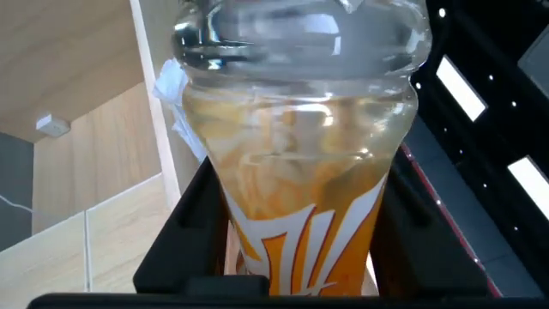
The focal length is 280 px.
What's the as-the-crow-flies distance from the surface at <26, 257> to the surface at <78, 137>? 35.7 in.
Given 30 in, is the surface at <26, 257> nearer the camera than that? Write 1 for yes and 0 for no. 1
Need the farther of the surface at <78, 137> and the surface at <125, 16> from the camera. The surface at <78, 137>.
What's the distance between the surface at <125, 16> and the surface at <58, 114>? 21.1 in.
What is the depth separation between the surface at <28, 55> and the surface at <29, 138>, the farther of the two? 10.4 in.
